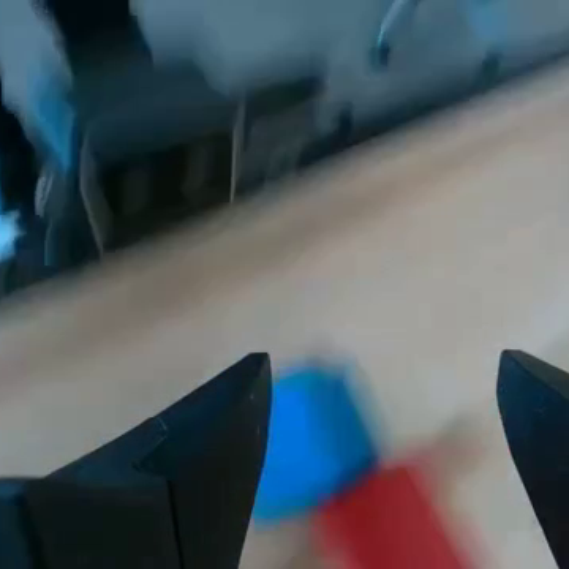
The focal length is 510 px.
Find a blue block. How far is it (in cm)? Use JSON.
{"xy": [307, 435], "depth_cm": 14.8}
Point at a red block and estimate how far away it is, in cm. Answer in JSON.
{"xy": [394, 514], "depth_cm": 15.0}
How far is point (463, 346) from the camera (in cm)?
18.3
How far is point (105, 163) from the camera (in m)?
0.123
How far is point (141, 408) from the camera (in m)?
0.147
